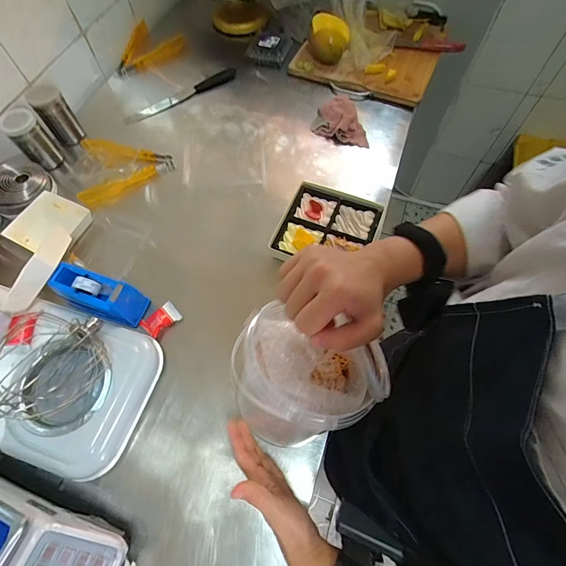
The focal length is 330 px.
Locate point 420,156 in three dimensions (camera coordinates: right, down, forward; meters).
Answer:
(0.601, -0.555, 1.452)

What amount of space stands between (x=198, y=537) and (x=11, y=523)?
0.737ft

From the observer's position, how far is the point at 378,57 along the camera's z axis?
2.856ft

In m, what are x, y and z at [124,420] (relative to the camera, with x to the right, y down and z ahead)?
(-0.244, 0.212, 0.512)

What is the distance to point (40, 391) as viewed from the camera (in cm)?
50.3

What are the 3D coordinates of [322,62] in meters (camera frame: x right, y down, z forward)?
(0.101, -0.570, 0.858)

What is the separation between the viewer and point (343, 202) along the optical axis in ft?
2.16

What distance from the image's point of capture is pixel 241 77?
0.89 m

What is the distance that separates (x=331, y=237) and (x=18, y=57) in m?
0.73

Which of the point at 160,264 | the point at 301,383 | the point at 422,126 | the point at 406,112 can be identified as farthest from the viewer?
the point at 422,126

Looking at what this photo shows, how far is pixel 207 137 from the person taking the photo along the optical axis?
78.3cm

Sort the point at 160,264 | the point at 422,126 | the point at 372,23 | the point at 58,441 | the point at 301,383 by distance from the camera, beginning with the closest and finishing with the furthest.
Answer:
the point at 301,383
the point at 58,441
the point at 160,264
the point at 372,23
the point at 422,126

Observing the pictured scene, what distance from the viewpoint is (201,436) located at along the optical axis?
50.8cm

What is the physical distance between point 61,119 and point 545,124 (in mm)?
1551

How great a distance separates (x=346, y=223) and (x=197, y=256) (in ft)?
1.00

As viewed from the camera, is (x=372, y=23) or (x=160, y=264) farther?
(x=372, y=23)

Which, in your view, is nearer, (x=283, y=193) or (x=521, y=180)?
(x=521, y=180)

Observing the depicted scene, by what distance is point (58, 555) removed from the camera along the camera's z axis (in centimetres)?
38.6

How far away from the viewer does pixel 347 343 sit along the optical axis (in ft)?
0.90

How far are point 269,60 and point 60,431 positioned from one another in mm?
943

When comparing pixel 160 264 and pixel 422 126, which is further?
pixel 422 126

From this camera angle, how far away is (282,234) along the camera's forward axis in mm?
639

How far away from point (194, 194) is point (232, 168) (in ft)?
0.37
